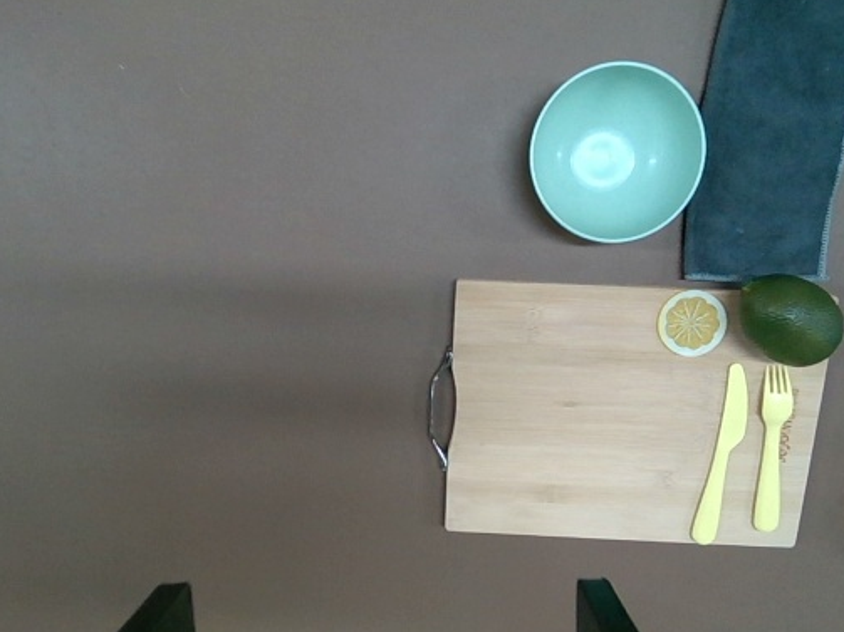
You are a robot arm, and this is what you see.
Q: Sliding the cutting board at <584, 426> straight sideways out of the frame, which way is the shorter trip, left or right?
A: right
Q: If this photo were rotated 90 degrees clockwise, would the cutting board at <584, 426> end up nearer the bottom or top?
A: bottom
